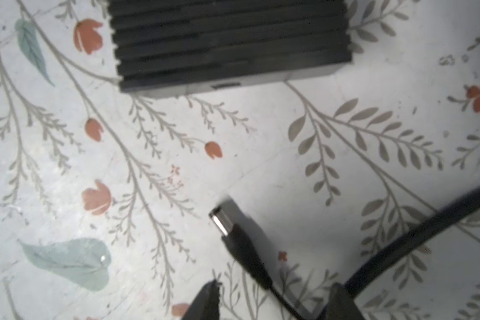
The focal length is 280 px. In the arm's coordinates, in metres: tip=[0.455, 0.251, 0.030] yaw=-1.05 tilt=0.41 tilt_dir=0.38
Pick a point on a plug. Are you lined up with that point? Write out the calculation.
Plug: at (230, 227)
Spot straight below the gripper: (268, 273)
Gap right in the picture: about -0.015 m
Gap up in the picture: about 0.017 m
Picture right, in the arm's axes = (cos(yaw), sin(yaw)) = (cos(-1.05), sin(-1.05)) = (0.498, -0.867)
Picture up, in the arm's axes = (-sin(yaw), cos(yaw)) = (0.867, 0.498)
Move = gap right * picture right + gap up * picture up = -0.015 * (0.498, -0.867) + 0.017 * (0.867, 0.498) = (0.007, 0.021) m
Goal = tip + move = (0.455, 0.251) + (0.007, 0.021) = (0.462, 0.272) m
Distance to move = sqrt(0.007^2 + 0.021^2) = 0.022 m
Lined up (within 0.02 m)? 0.022 >= 0.02, so no
